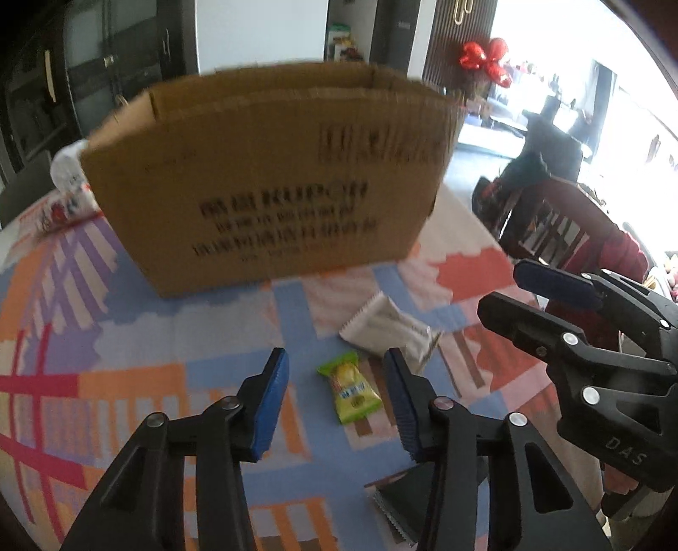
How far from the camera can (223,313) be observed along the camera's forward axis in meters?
0.194

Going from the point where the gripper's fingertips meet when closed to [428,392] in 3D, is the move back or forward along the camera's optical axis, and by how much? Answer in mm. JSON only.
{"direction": "back", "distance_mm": 48}

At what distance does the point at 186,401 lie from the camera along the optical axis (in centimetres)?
15.1

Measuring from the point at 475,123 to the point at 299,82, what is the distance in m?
2.380

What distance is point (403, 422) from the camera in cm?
8.0

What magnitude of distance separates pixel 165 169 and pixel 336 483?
206mm

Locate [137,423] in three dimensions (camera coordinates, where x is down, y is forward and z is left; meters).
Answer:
(0.101, 0.132, 0.148)

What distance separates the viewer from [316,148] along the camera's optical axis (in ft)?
0.401

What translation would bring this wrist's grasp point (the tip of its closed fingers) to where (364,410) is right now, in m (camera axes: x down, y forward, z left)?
(0.046, 0.027, -0.019)

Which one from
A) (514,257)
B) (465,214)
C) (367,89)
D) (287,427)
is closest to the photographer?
(287,427)

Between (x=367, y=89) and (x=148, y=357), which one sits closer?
(x=148, y=357)

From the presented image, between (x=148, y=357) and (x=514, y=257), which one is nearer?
(x=148, y=357)

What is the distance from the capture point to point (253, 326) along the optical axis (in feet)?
0.623

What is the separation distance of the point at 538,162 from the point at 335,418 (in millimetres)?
526

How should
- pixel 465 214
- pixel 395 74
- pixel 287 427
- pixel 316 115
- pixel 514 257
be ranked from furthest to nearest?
pixel 514 257
pixel 465 214
pixel 395 74
pixel 287 427
pixel 316 115

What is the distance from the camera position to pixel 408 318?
0.580 feet

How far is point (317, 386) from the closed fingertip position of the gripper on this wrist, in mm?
51

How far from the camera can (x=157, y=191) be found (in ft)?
0.364

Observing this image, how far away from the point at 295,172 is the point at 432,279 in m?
0.159

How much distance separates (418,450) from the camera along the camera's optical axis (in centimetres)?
6.1

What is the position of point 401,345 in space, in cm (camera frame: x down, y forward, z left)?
(3.8, 16.5, -4.4)

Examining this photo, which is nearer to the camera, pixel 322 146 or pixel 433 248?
pixel 322 146

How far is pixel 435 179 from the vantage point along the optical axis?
159 mm

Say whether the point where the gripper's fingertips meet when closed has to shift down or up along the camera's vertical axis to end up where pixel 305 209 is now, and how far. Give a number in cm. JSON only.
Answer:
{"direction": "up", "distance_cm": 8.4}

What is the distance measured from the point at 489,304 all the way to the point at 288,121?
0.126 meters

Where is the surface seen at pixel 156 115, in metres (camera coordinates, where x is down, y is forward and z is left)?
(-0.167, 0.164, 0.173)

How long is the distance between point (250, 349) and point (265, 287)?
0.055 metres
